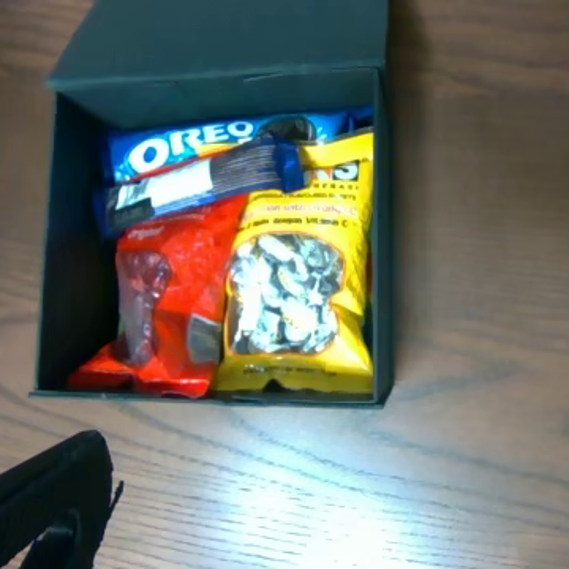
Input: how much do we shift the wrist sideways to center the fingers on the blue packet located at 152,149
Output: left by 13.1 cm
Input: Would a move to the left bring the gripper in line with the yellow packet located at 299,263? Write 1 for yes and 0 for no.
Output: 1
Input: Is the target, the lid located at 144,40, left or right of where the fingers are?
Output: left
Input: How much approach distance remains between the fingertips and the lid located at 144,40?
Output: about 26.2 cm
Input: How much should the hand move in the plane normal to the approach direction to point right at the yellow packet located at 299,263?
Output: left by 3.2 cm, down by 4.2 cm
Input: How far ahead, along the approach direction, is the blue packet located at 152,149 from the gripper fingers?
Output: about 26.2 cm
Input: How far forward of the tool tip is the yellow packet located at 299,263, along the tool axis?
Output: about 20.1 cm
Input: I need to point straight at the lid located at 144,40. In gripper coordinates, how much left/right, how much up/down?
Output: left by 12.5 cm, up by 7.6 cm
